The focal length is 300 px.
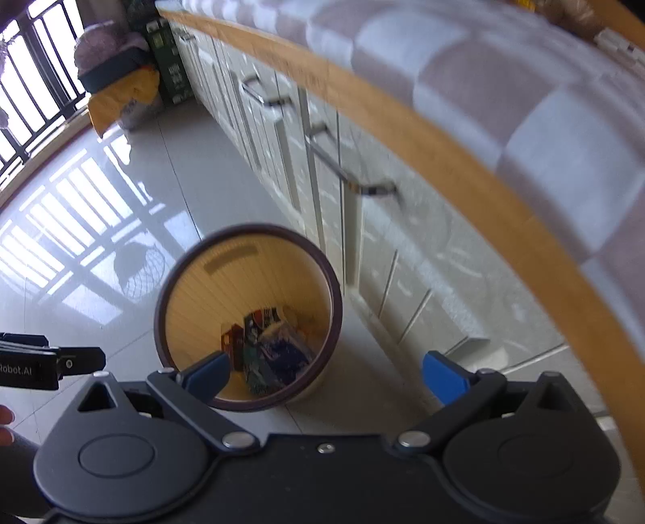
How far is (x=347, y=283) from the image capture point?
489 mm

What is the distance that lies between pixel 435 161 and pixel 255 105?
1.280 ft

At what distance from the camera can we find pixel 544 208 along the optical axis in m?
0.074

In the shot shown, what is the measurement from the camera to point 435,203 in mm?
180

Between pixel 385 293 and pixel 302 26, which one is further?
pixel 385 293

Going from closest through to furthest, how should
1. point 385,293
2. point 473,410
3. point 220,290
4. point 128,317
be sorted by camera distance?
point 473,410
point 385,293
point 220,290
point 128,317

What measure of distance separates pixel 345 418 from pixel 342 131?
1.549 ft

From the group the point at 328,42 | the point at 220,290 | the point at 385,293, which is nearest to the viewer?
the point at 328,42

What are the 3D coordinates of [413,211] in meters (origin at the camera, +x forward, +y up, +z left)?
(0.210, 0.050, -0.061)

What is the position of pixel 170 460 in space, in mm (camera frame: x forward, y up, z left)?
(45, -35, 31)

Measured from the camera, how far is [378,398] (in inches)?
20.56

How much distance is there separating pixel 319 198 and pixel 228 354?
0.317 m

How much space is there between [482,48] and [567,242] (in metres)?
0.081

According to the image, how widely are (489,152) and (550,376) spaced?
0.076 meters

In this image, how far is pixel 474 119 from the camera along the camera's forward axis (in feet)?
0.268

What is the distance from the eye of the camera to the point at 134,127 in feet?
3.363

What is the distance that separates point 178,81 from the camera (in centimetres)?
98.7

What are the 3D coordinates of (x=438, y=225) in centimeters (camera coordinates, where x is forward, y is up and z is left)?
(19.1, 3.6, -7.4)

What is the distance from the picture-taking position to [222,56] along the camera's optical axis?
1.289ft

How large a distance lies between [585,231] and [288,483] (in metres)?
0.098

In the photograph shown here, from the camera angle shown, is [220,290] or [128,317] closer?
[220,290]

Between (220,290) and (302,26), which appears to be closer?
(302,26)

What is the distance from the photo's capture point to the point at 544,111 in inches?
2.63
